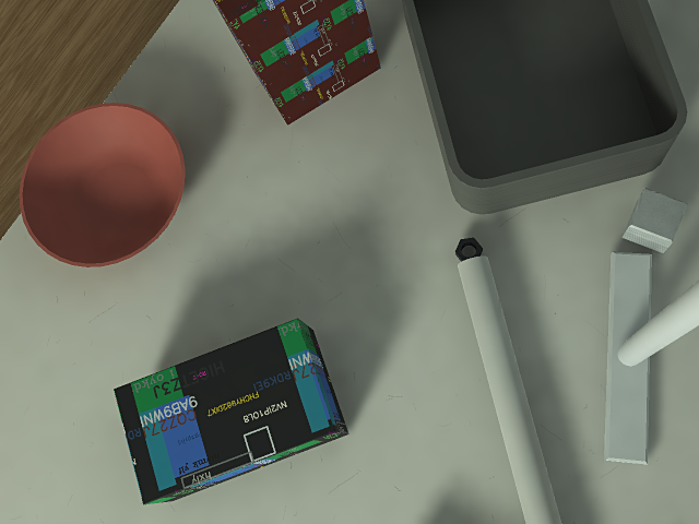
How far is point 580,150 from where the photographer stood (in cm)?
63.7

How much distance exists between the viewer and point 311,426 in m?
0.562

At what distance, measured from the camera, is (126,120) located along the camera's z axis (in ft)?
2.258

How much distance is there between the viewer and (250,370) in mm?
580

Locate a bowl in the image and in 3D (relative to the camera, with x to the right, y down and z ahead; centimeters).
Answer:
(102,185), at (-22.0, -6.8, 70.0)

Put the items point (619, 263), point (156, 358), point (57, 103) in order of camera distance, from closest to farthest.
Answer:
point (619, 263), point (156, 358), point (57, 103)

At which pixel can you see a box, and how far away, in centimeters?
[228, 413], 57.5 centimeters

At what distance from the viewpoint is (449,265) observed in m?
0.634

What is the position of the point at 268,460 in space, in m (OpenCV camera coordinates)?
(-0.060, 0.147, 0.580)

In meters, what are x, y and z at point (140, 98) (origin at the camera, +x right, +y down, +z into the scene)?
(-0.192, -0.150, 0.720)

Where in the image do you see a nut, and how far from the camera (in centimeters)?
(465, 243), 62.9 centimeters

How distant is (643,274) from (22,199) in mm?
515

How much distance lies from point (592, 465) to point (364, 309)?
0.213m

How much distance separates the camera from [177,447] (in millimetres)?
575

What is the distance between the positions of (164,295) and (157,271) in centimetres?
2.3

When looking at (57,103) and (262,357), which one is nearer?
(262,357)

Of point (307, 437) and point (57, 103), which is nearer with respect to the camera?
point (307, 437)

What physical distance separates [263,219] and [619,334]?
30.6 cm

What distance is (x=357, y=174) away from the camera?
2.188 ft

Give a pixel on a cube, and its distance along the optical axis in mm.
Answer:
(654,221), 582 mm

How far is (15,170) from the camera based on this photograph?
103.8cm
